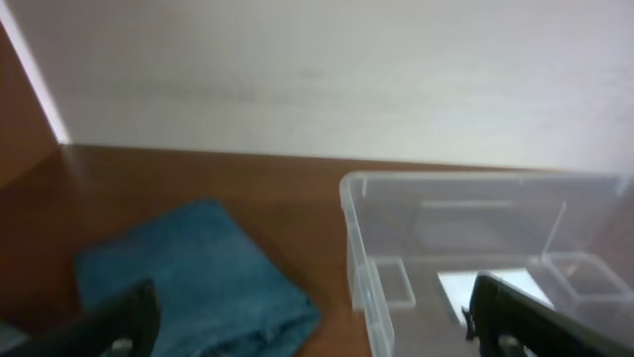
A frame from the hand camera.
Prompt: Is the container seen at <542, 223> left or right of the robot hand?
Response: I'd say right.

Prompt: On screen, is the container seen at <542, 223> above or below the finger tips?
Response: The container seen at <542, 223> appears above the finger tips in the 2D image.

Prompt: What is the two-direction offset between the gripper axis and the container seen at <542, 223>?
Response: It's 0.294 metres to the right and 0.163 metres down in the gripper's frame.

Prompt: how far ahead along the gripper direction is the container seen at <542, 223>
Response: Looks like 0.280 metres.

